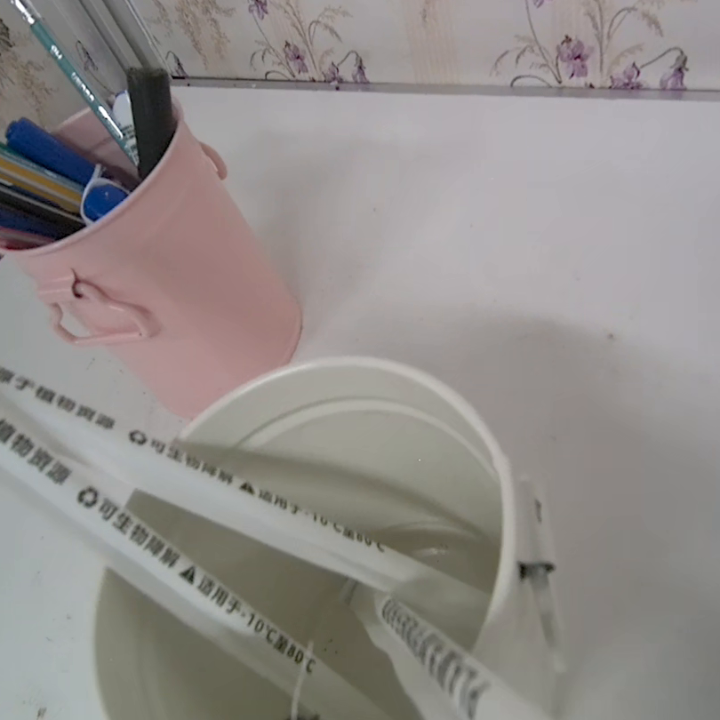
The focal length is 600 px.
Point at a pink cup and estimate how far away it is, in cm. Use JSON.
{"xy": [163, 277], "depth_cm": 24.6}
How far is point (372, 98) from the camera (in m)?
0.43
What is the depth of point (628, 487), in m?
0.23
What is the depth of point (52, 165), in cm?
26.6
